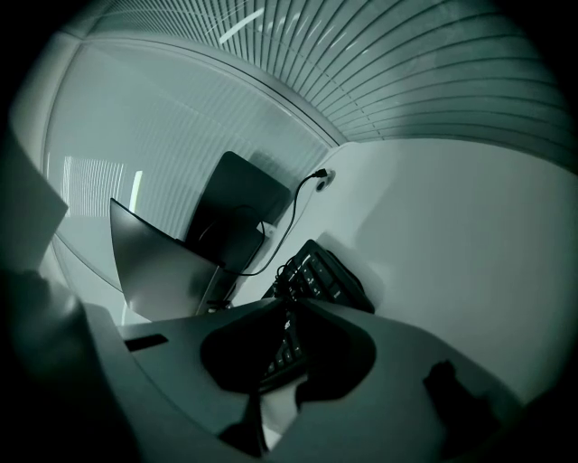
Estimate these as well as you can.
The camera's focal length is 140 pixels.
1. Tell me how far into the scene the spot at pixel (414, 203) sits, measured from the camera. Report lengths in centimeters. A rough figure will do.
12cm
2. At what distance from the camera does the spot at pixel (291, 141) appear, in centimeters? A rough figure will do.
40cm
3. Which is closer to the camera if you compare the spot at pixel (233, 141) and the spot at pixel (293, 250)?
The spot at pixel (293, 250)
